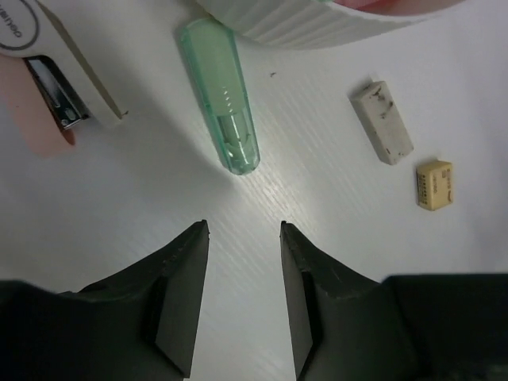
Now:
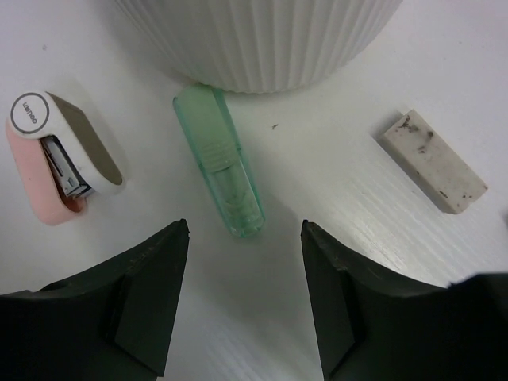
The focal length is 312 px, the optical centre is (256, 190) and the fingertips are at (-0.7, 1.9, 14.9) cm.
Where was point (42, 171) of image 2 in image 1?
[33, 99]
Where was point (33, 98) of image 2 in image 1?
[15, 4]
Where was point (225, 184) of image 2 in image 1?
[229, 128]
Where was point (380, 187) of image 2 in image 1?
[345, 139]
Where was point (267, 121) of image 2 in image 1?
[267, 67]
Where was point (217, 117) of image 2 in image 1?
[228, 62]
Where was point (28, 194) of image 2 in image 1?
[18, 123]
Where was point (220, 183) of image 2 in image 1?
[224, 126]
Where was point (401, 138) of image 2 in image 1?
[371, 104]
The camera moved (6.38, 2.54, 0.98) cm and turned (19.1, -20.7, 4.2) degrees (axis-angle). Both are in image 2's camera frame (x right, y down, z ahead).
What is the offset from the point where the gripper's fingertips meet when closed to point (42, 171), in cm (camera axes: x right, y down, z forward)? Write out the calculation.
Same point in image 1: (33, 99)
Lens distortion: small
Corrected for the turn = (33, 99) rotated by (-19.1, 20.7, -4.2) degrees = (176, 222)
Disparity in x = 176 - 42 = 134 px
Pixels from centre = 176 - 256 = -80 px
Depth = (focal length × move right - pixels from centre × move ahead) / disparity = (312 × 6.38 - (-80) × 0.98) / 134 = (1990.56 - (-78.4)) / 134 = 2068.96 / 134 = 15.4 cm
Right of the camera ≈ -10.7 cm
Down from the camera ≈ -1.0 cm
From the fingertips = (right, down, depth) - fingertips = (-10.7, -1.0, 15.4) - (-0.7, 1.9, 14.9) = (-10.0, -2.9, 0.5) cm
Between the fingers? no
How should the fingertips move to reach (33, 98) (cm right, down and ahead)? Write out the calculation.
Same point in image 1: (15, 4)
Lens distortion: small
Corrected for the turn = (15, 4) rotated by (-19.1, 20.7, -4.2) degrees = (170, 154)
Disparity in x = 170 - 33 = 137 px
Pixels from centre = 170 - 256 = -86 px
Depth = (focal length × move right - pixels from centre × move ahead) / disparity = (312 × 6.38 - (-86) × 0.98) / 137 = (1990.56 - (-84.28)) / 137 = 2074.84 / 137 = 15.1 cm
Right of the camera = (x - centre x) × depth / focal length = (33 - 256) × 15.1 / 312 = -10.8 cm
Down from the camera = (y - centre y) × depth / focal length = (98 - 190) × 15.1 / 312 = -4.5 cm
From the fingertips = (right, down, depth) - fingertips = (-10.8, -4.5, 15.1) - (-0.7, 1.9, 14.9) = (-10.1, -6.4, 0.2) cm
Between the fingers? no
